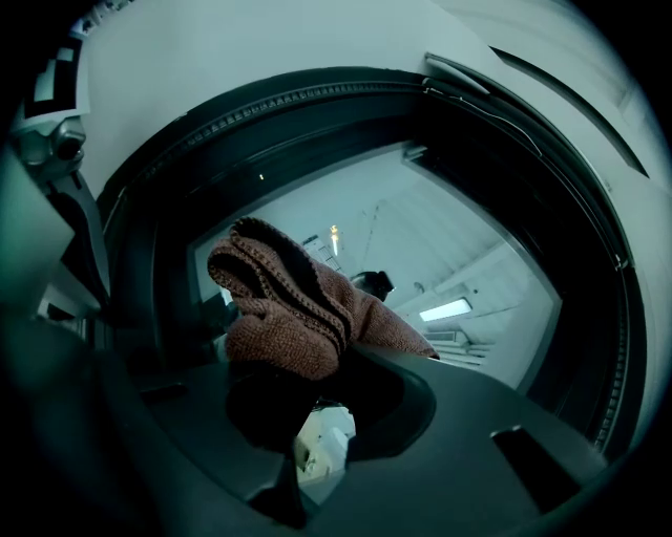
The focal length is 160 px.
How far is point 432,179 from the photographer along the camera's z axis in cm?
47.3

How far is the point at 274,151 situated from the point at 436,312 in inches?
98.05

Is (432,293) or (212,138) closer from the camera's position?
(212,138)

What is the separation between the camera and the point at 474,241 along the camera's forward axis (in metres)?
1.327

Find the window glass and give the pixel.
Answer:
(473,272)

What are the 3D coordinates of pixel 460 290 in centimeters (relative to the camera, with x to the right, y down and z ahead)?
(160.4, 32.1, 176.1)

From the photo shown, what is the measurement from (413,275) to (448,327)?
3.661 ft

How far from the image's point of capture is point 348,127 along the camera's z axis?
0.294m

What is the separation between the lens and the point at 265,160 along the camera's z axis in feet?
0.871

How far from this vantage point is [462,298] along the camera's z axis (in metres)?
1.493

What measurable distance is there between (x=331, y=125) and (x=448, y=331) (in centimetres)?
311.1

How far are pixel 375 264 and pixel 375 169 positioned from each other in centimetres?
336.5

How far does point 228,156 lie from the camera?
0.710 feet

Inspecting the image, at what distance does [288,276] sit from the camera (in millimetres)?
79

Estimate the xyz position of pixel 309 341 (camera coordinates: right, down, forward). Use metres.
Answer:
(-0.013, 0.035, 0.068)

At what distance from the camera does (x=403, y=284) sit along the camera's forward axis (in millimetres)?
3023

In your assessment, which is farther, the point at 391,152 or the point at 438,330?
the point at 438,330

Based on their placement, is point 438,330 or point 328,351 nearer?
point 328,351
